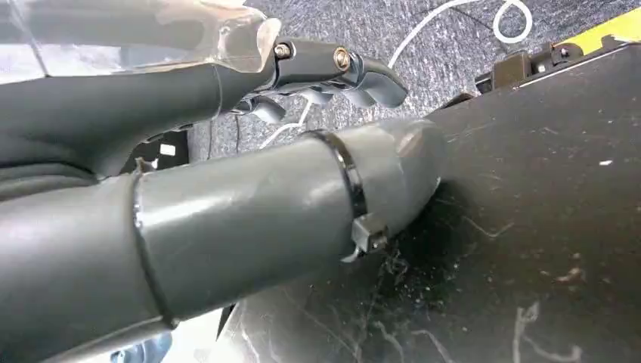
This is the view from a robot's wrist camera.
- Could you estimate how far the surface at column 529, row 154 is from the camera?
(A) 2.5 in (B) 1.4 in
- (A) 2.5 in
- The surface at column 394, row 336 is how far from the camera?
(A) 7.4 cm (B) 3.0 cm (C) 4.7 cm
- (C) 4.7 cm
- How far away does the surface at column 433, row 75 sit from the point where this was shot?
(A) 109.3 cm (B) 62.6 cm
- (B) 62.6 cm
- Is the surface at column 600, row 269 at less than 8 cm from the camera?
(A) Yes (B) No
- (A) Yes
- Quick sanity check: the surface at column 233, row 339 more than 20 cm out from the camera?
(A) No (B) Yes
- (A) No
